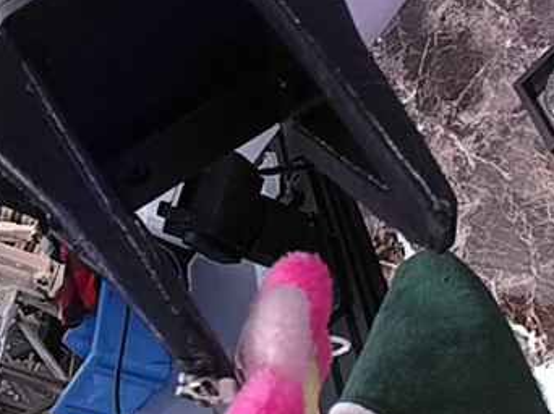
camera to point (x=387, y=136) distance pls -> 9.1 centimetres
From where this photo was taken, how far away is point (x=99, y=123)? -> 13.1 centimetres
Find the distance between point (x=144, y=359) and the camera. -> 69.9 centimetres
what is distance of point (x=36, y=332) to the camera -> 350.9 centimetres
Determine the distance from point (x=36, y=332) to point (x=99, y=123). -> 384.4 centimetres
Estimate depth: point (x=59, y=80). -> 11.8 centimetres
